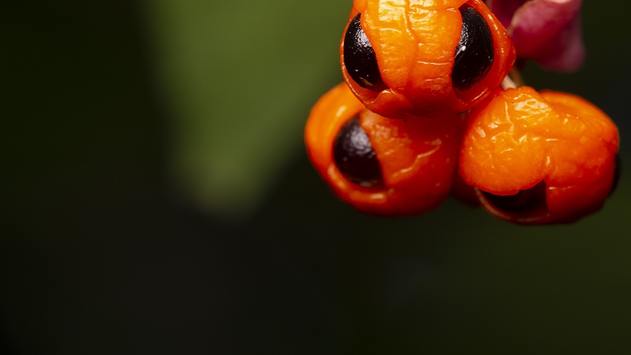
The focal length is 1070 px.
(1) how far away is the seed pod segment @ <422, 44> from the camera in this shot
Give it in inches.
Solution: Roughly 1.6 in.
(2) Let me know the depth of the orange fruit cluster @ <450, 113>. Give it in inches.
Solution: Around 1.7 in.
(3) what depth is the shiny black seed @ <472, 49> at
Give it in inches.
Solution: The camera is 1.6 in from the shiny black seed @ <472, 49>.
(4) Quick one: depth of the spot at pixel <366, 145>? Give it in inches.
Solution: The depth is 1.7 in.
